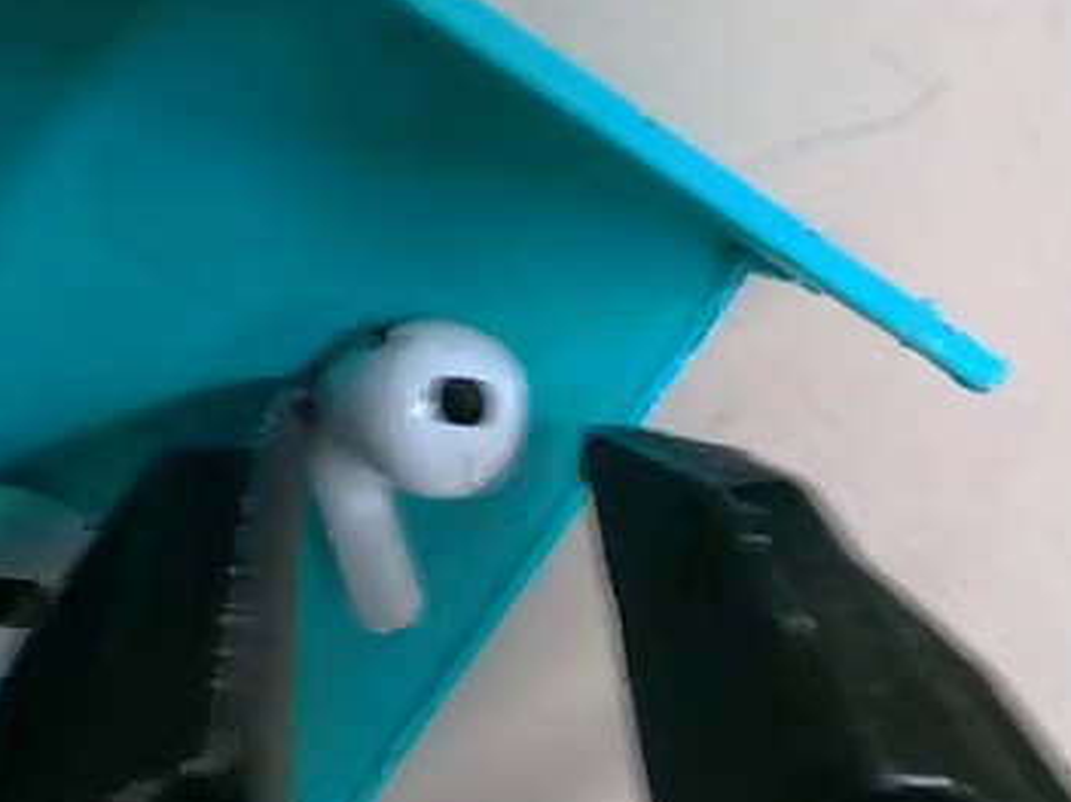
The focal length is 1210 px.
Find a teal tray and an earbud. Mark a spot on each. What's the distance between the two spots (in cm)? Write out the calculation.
Teal tray: at (181, 132), depth ~ 9.2 cm
Earbud: at (425, 413), depth ~ 9.9 cm
Gap across the image ~ 2.9 cm
Depth gap = 9.9 - 9.2 = 0.7 cm
Total distance = sqrt(gap across the image**2 + depth gap**2) = sqrt(2.9**2 + 0.7**2) = 3.0 cm
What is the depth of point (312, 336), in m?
0.104
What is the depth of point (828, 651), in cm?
6.8
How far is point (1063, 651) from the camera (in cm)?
15.4
